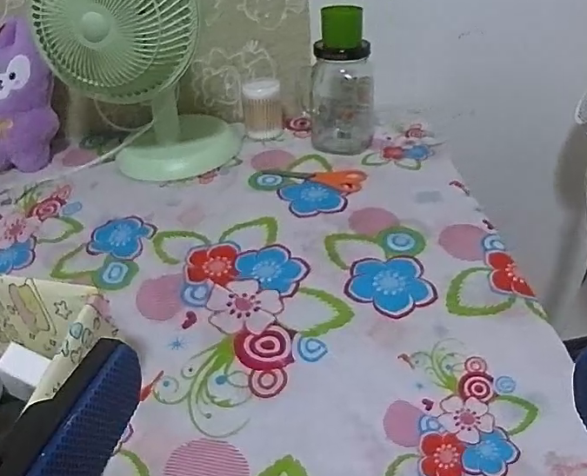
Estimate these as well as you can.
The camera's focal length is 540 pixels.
The z-distance from the camera to pixel (95, 240) is 556 mm.
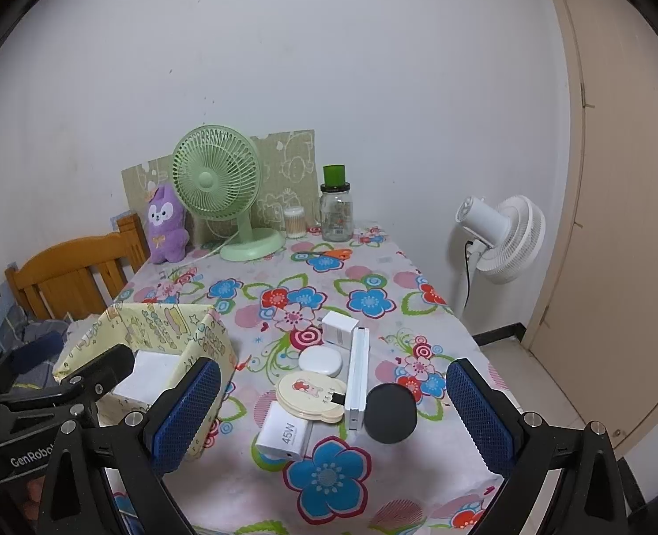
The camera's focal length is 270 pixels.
The z-distance from the camera to pixel (350, 137) is 695 mm.
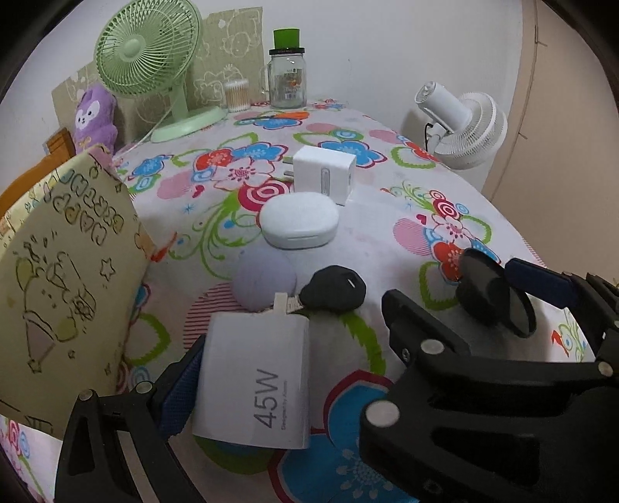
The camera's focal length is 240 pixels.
The z-distance from the camera to pixel (134, 173) is 262 mm.
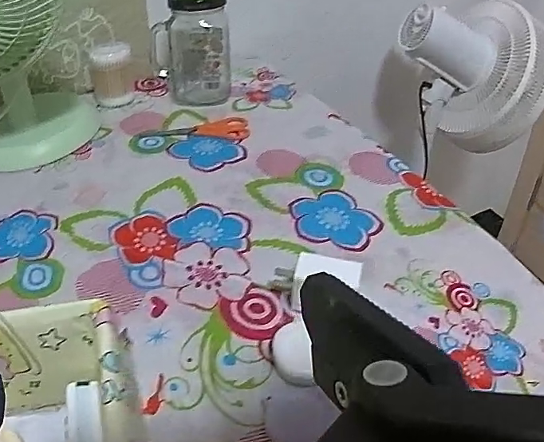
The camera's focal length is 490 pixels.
The z-distance from the camera to pixel (102, 147) is 530 mm.
